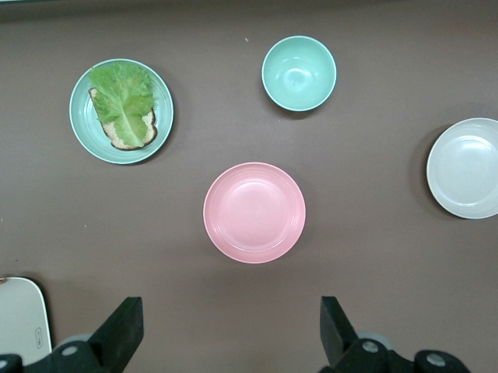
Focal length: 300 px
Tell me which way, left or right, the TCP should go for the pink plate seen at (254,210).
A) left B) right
B

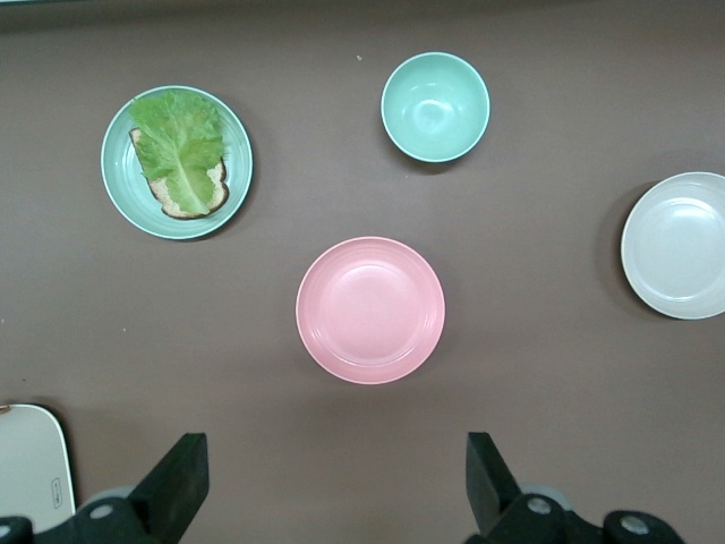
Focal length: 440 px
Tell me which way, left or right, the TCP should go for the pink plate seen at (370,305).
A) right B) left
A

